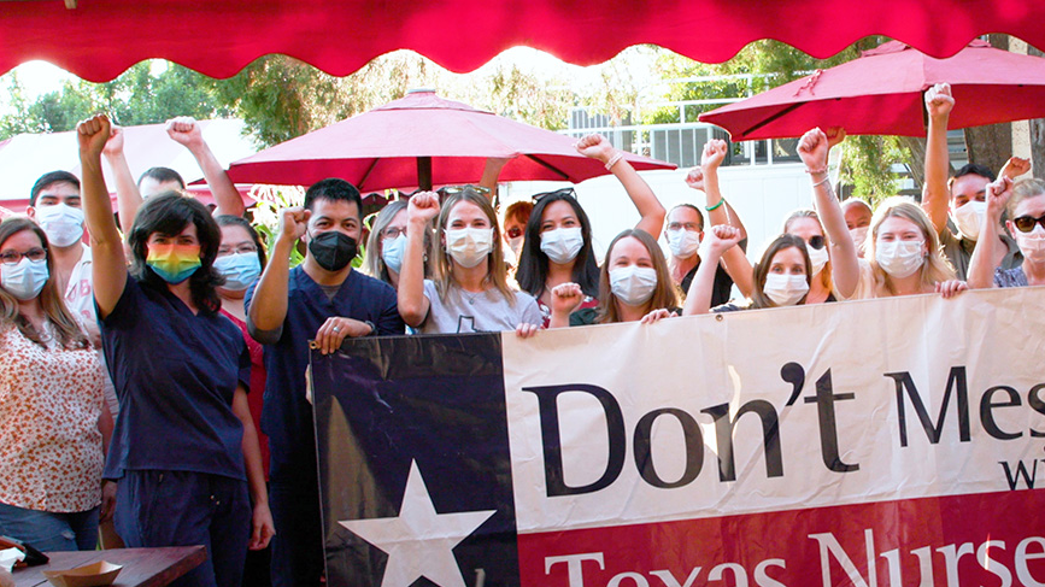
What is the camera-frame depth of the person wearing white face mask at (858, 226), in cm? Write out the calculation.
Opposite edges: (847, 198), (863, 256)
Real size parallel to the image plane ≈ 30.6 cm
Size in the image = √((863 − 847)² + (256 − 198)²) = 60 px
Focal length ≈ 1160 px
Distance = focal length × real size ÷ size in the image = 1160 × 30.6 ÷ 60 = 591.6 cm
